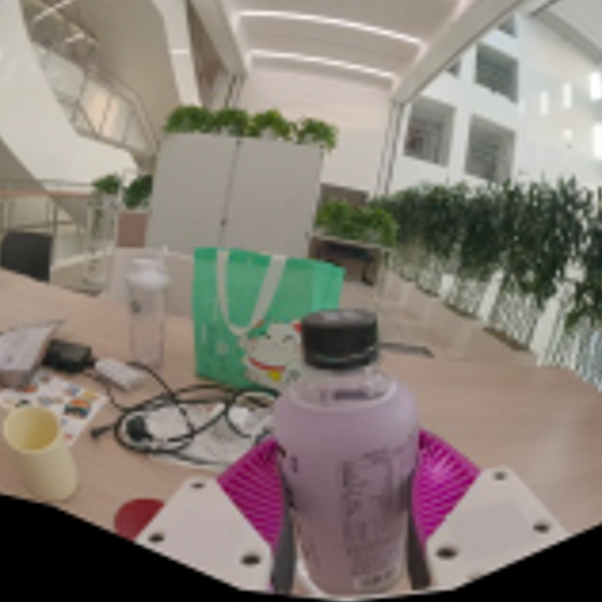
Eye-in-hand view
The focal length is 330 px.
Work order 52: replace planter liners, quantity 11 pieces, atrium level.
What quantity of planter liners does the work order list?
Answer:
11 pieces
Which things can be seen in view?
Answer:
A purple drink bottle, a green bag, a clear bottle, a yellow cup, black cables, papers, a red round object and plants are in view.
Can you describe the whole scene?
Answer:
A gripper holds a purple drink bottle above a light wooden table scattered with cables, a pale yellow cup, a clear bottle and a green bag with a cat design. Behind the table are white panels topped with plants and a long row of greenery. The setting is a bright, modern building interior with white walls and strip lights.
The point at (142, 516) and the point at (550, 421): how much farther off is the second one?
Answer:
Depth difference is 12.4 in.
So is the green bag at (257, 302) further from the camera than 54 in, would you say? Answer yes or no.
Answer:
No
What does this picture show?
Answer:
A gripper with magenta ribbed fingers holds a bottle of pale purple liquid with a black cap over a cluttered wooden table.
